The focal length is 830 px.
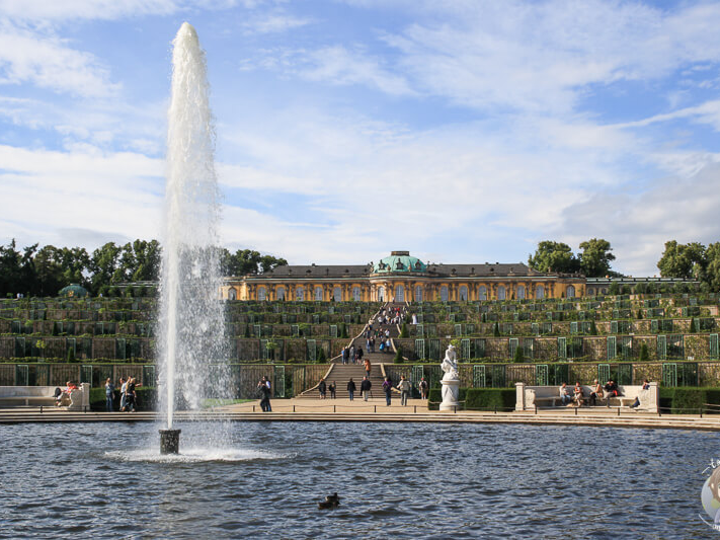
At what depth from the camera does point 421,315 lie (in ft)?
229

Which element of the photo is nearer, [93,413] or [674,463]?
[674,463]

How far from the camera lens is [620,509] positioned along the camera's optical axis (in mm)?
16191

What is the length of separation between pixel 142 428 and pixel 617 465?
1727cm

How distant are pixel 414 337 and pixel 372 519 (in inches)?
1539

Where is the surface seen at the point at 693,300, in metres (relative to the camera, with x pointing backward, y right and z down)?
(-63.42, 25.70, 2.35)

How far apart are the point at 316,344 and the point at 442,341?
799cm

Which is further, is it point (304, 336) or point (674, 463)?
point (304, 336)

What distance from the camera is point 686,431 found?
27561 millimetres

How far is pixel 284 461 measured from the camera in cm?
2190

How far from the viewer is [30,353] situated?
49.4 metres

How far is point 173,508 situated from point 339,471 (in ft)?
16.7

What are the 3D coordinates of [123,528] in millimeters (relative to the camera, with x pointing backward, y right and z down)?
(-15059, -4305, 4693)

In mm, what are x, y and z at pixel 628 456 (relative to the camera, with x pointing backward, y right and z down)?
(-22073, 7199, 4999)

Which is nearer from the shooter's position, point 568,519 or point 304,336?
point 568,519

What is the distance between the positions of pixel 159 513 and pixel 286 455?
704 cm

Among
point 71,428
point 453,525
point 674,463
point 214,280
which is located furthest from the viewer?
point 71,428

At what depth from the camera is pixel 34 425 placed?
3100 centimetres

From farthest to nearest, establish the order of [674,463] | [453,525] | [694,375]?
1. [694,375]
2. [674,463]
3. [453,525]

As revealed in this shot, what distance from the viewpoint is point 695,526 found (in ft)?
48.5

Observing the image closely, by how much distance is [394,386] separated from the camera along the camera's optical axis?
148 feet

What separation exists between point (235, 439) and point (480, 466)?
893 centimetres

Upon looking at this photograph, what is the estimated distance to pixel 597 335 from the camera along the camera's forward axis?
161ft
